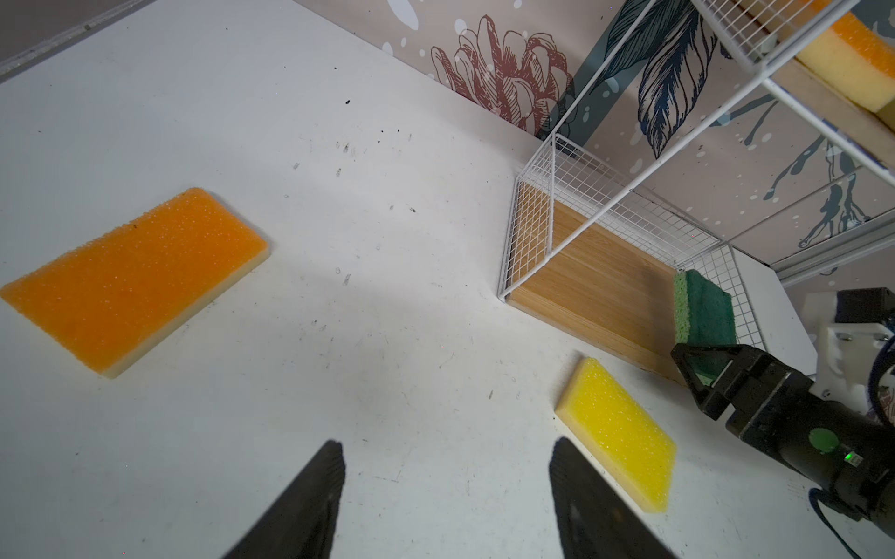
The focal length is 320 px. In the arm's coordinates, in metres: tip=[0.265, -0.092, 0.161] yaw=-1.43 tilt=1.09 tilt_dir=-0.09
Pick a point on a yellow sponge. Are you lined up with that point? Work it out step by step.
Yellow sponge: at (607, 420)
Going straight down, the gripper lands at: (350, 475)
Gap right in the picture ≈ 0.225 m
Gap up in the picture ≈ 0.041 m
Picture right, in the arm's axes = (cos(yaw), sin(yaw)) = (cos(-1.43), sin(-1.43)) = (0.140, -0.990)
Picture up, in the arm's axes = (-sin(yaw), cos(yaw)) = (0.990, 0.140)
Move = gap right × picture right + gap up × picture up = 0.225 × (0.140, -0.990) + 0.041 × (0.990, 0.140) = (0.072, -0.217) m
New position = tip + move = (0.265, -0.092) + (0.072, -0.217) = (0.337, -0.309) m
Distance to move = √(0.072² + (-0.217)²) = 0.229 m
Lined up (within 0.02 m)? 0.229 ≥ 0.02, so no
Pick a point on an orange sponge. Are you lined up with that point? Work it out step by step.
Orange sponge: at (116, 294)
Going straight down, the gripper lands at: (350, 475)
Gap right in the picture ≈ -0.156 m
Gap up in the picture ≈ 0.086 m
Picture right, in the arm's axes = (cos(yaw), sin(yaw)) = (cos(-1.43), sin(-1.43)) = (0.140, -0.990)
Picture up, in the arm's axes = (-sin(yaw), cos(yaw)) = (0.990, 0.140)
Move = gap right × picture right + gap up × picture up = -0.156 × (0.140, -0.990) + 0.086 × (0.990, 0.140) = (0.063, 0.166) m
New position = tip + move = (0.265, -0.092) + (0.063, 0.166) = (0.328, 0.074) m
Distance to move = √(0.063² + 0.166²) = 0.178 m
Lined up (within 0.02 m)? 0.178 ≥ 0.02, so no
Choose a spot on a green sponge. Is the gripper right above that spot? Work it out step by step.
Green sponge: at (704, 307)
Going straight down, the gripper lands at: (350, 475)
Gap right in the picture ≈ 0.351 m
Gap up in the picture ≈ 0.149 m
Picture right, in the arm's axes = (cos(yaw), sin(yaw)) = (cos(-1.43), sin(-1.43)) = (0.140, -0.990)
Picture up, in the arm's axes = (-sin(yaw), cos(yaw)) = (0.990, 0.140)
Move = gap right × picture right + gap up × picture up = 0.351 × (0.140, -0.990) + 0.149 × (0.990, 0.140) = (0.197, -0.327) m
New position = tip + move = (0.265, -0.092) + (0.197, -0.327) = (0.462, -0.419) m
Distance to move = √(0.197² + (-0.327)²) = 0.382 m
Lined up (within 0.02 m)? 0.382 ≥ 0.02, so no
